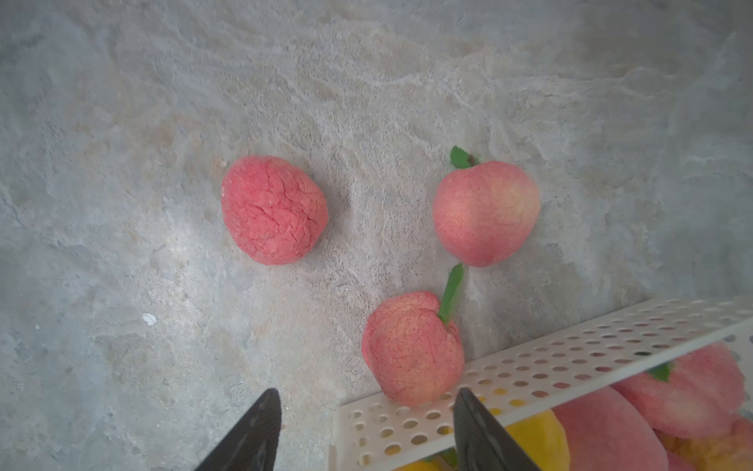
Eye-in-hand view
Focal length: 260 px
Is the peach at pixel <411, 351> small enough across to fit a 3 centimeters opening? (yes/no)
no
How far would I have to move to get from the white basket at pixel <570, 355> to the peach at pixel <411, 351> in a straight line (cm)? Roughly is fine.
11 centimeters
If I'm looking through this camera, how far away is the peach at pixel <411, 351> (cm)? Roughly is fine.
15 centimeters
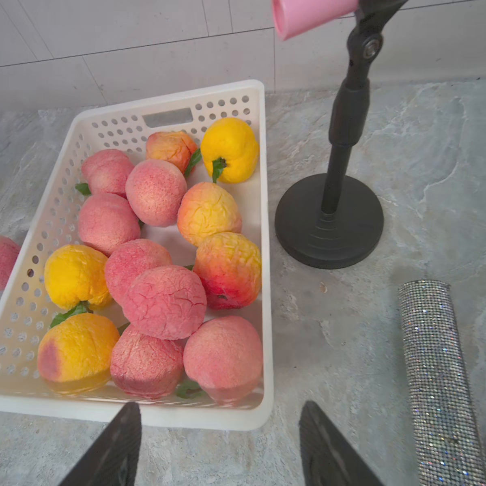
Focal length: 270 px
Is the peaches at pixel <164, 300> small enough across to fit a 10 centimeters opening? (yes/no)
yes
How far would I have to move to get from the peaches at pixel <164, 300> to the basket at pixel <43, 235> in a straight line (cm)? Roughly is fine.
20 centimeters
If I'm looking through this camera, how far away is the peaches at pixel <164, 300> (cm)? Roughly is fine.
21 centimeters
